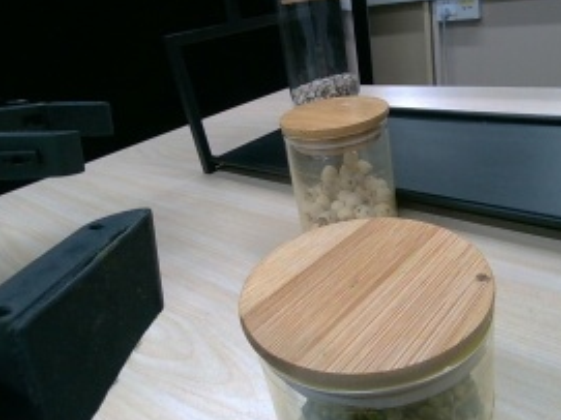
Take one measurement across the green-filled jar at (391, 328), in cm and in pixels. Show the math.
Real size ~ 6.6 cm
Endpoints: (243, 328), (491, 328)
Size in pixels = 491 - 243 = 248 px
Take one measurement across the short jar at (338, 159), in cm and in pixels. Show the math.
Real size ~ 6.7 cm
Endpoints: (291, 167), (389, 152)
Size in pixels = sqrt((389 - 291)**2 + (167 - 152)**2) = 99 px
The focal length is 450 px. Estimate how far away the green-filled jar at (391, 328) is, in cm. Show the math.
Distance from the camera = focal length * real size / size in pixels = 450 * 6.6 / 248 = 12.0 cm
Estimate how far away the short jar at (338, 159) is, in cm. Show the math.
Distance from the camera = focal length * real size / size in pixels = 450 * 6.7 / 99 = 30.5 cm
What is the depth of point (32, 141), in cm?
24.7
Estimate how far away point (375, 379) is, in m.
0.106
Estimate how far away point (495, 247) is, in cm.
31.2
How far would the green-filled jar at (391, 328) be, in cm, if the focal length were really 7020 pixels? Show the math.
Distance from the camera = focal length * real size / size in pixels = 7020 * 6.6 / 248 = 186.8 cm
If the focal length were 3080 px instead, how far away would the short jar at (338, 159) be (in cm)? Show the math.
Distance from the camera = focal length * real size / size in pixels = 3080 * 6.7 / 99 = 208.4 cm
